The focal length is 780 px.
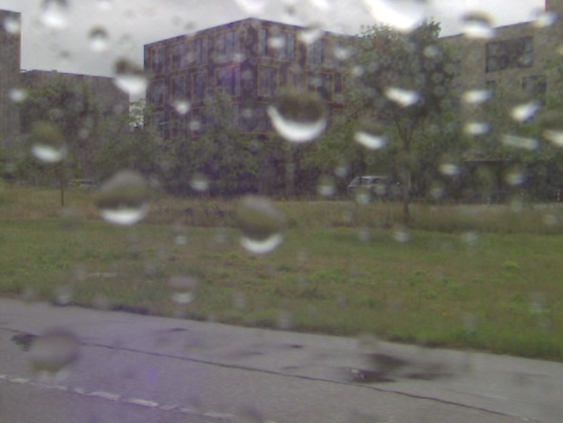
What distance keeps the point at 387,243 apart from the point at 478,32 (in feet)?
171

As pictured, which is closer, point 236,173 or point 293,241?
point 293,241

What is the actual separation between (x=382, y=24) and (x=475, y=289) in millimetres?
13154

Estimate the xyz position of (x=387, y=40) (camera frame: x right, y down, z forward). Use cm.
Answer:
(292, -460, 2203)

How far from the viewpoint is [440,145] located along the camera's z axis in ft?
164

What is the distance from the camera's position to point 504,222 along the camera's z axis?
20.8 metres

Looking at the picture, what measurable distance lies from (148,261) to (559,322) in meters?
6.07

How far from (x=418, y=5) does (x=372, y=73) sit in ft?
8.16

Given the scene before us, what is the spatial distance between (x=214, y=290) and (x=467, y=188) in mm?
54784

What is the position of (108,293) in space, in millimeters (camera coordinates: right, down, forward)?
(-1924, 873, 8468)

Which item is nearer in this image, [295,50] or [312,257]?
[312,257]

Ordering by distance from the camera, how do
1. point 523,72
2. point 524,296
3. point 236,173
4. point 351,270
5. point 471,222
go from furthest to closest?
point 523,72, point 236,173, point 471,222, point 351,270, point 524,296

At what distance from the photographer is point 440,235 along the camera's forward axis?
19.6 m

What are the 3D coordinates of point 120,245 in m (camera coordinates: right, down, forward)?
(-3.27, 0.66, 15.49)

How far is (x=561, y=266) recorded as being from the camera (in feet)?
44.4

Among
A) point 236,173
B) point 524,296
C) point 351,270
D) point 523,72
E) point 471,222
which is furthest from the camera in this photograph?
point 523,72

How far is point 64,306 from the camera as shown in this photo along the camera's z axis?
25.7 ft

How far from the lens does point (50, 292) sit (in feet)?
27.5

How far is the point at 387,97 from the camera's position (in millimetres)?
22396

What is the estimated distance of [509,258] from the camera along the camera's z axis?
1458 centimetres

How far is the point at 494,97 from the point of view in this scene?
53.8 metres

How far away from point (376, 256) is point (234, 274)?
4.10 m

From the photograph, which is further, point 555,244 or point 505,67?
point 505,67
